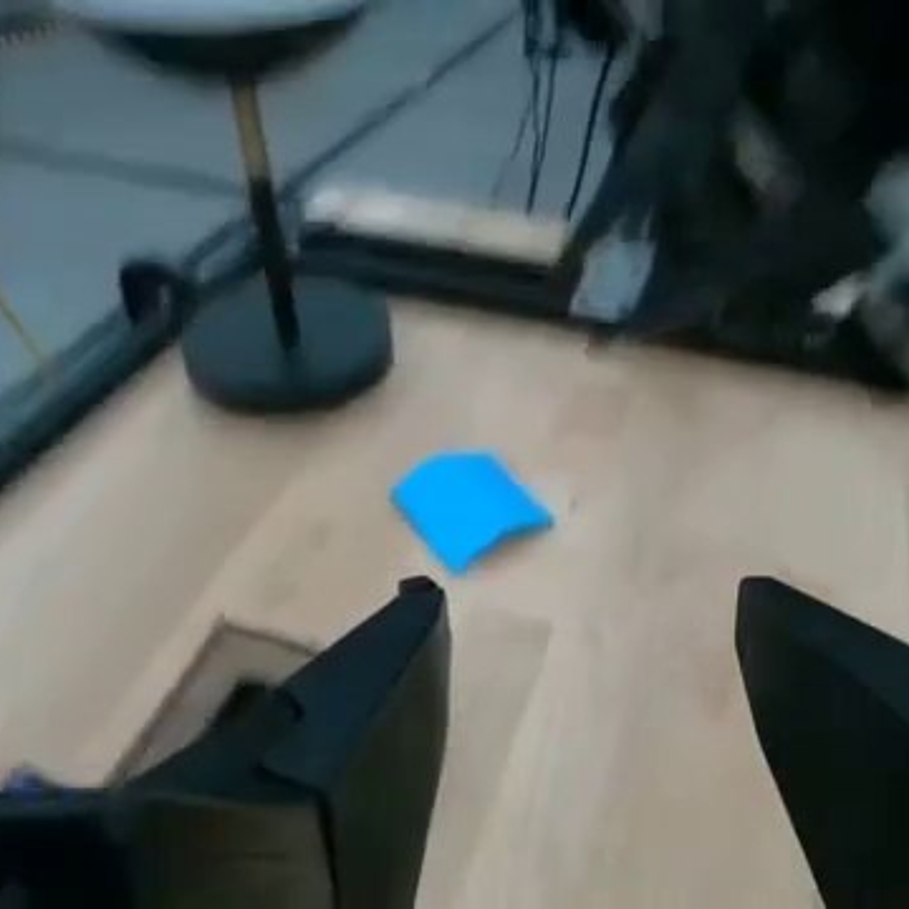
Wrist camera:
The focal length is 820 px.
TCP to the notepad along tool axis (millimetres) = 357
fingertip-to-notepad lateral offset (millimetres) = 38 left
